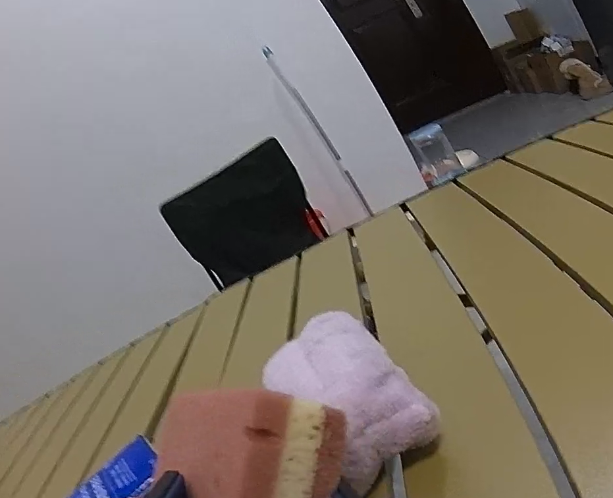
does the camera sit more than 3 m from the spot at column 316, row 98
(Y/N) N
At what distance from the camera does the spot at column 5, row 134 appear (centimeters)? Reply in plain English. Relative to the camera, the spot at column 5, row 134 sits at a depth of 166.3 cm.
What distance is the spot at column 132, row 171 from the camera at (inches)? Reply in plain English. The distance from the camera to the spot at column 132, row 171 is 67.4 in.
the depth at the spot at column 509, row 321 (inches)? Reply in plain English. Along the camera's viewing axis, the spot at column 509, row 321 is 9.2 in out.
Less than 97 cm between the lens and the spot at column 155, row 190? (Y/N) N
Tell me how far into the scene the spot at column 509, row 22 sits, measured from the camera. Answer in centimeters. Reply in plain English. The z-distance from the camera to the spot at column 509, row 22 is 351.4 cm.
